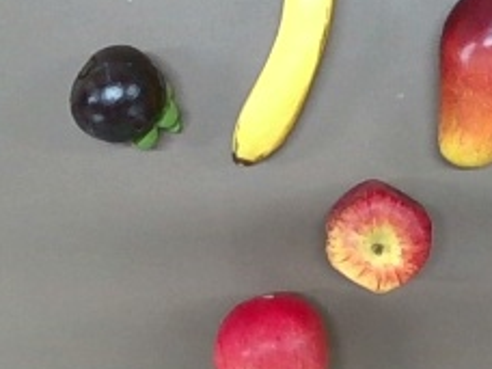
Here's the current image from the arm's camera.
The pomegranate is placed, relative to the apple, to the left in this shot.
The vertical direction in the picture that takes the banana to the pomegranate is down.
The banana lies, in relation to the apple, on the left side of it in the image.
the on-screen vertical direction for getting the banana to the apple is down
